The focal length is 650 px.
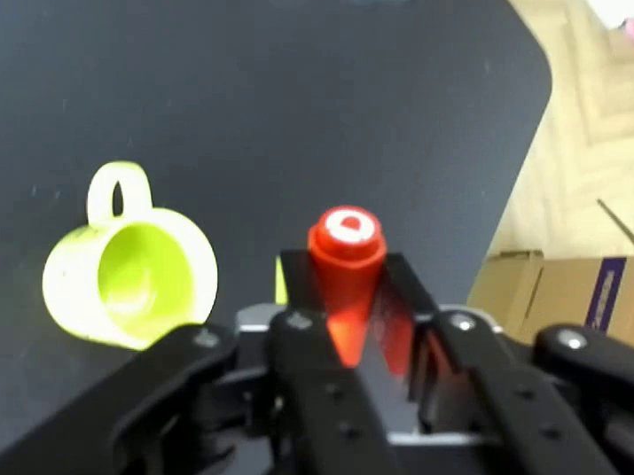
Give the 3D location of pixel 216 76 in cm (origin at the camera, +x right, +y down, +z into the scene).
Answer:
(-8.5, -13.7, 54.4)

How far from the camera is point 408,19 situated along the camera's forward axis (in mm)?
711

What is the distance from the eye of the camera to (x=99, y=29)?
1.564ft

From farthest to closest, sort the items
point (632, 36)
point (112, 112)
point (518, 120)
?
point (632, 36) → point (518, 120) → point (112, 112)

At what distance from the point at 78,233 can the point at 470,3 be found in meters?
0.559

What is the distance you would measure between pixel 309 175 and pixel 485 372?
0.500 meters

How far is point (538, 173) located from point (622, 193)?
1.720 feet

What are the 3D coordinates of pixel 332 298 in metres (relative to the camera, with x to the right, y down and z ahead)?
(0.003, 0.015, 0.164)

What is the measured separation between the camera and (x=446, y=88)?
74.4 cm

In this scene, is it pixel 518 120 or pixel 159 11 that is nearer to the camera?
pixel 159 11

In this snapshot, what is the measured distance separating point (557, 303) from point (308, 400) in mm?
1797

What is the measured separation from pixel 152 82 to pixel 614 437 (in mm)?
447

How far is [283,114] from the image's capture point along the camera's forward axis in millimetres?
588

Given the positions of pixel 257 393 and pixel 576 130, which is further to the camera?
pixel 576 130

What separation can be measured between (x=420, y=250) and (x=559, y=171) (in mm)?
1776

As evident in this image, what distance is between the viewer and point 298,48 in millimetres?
606

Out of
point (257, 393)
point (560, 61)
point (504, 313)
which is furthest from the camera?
point (560, 61)

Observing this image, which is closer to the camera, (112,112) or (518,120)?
(112,112)

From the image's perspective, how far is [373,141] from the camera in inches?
26.05

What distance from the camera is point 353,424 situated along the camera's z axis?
0.307 feet

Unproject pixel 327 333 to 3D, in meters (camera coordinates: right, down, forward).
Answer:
(0.002, 0.018, 0.127)

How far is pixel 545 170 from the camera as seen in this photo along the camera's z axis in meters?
2.256

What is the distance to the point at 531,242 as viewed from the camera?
2.166 m
